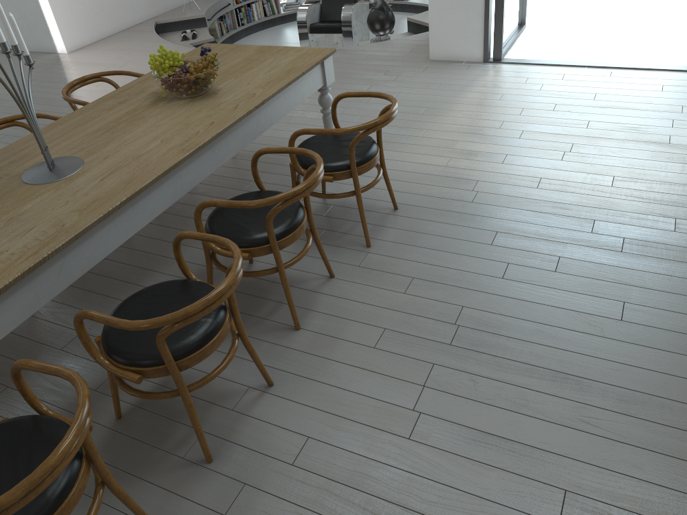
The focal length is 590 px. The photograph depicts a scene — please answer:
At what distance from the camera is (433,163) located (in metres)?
4.01

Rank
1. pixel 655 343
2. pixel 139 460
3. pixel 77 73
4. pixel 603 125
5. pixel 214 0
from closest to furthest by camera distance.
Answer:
1. pixel 139 460
2. pixel 655 343
3. pixel 603 125
4. pixel 77 73
5. pixel 214 0

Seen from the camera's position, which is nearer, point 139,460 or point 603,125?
point 139,460

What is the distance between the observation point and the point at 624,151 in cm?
387

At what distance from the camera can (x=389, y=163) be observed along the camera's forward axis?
13.3ft

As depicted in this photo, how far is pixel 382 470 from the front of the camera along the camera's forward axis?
7.01ft

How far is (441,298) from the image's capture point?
9.40 ft

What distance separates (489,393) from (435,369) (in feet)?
0.80

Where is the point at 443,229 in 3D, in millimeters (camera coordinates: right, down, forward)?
(565, -60, 3352)

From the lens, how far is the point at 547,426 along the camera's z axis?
2.21 m

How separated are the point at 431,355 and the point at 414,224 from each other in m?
1.04

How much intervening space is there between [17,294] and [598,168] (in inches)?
128

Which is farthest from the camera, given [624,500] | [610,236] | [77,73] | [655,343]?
[77,73]

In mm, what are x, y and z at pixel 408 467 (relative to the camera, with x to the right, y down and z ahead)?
(235, 819, 2133)

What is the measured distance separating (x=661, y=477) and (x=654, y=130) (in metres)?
2.78

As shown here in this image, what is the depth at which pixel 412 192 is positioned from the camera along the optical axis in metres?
3.72

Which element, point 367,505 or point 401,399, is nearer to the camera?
point 367,505

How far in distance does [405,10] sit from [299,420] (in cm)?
893

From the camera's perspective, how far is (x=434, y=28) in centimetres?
557

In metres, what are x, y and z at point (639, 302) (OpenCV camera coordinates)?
(1.34, 0.29, 2.70)

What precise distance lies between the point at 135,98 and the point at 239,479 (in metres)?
2.16

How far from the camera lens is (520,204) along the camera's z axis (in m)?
3.48
